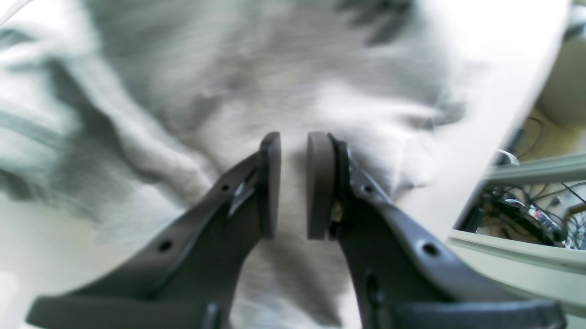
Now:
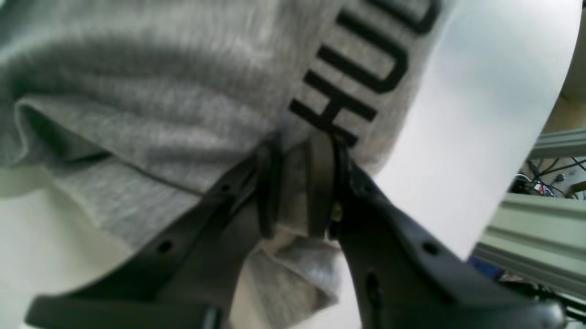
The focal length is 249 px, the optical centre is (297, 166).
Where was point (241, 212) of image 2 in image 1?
on the gripper
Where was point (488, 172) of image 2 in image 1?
[445, 219]
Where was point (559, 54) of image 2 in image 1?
[506, 112]
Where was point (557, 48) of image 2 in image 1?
[505, 107]
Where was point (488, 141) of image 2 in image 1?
[444, 191]
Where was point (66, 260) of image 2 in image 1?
hidden
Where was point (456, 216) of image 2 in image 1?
hidden
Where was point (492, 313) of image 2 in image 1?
on the gripper
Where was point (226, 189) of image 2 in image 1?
on the gripper
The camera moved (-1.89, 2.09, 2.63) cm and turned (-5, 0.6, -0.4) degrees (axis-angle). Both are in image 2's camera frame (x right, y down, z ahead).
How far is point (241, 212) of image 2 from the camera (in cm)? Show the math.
Match in image 1: it moves with the camera, so can't triangulate
Depth by eye ≈ 8.1 cm
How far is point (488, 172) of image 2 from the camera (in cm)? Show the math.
Match in image 1: (445, 219)
Lens distortion: small
With the camera's turn undone = (445, 219) rotated by (5, -0.6, 0.4) degrees = (439, 197)
Shift in x = 439 - 488 = -49 px
Pixels from centre = 439 - 297 = 142 px
Depth = (focal length · move right - pixels from centre · move ahead) / shift = (249 · (-1.89) - 142 · 2.63) / (-49) = (-470.61 - 373.46) / (-49) = -844.07 / (-49) = 17.2 cm
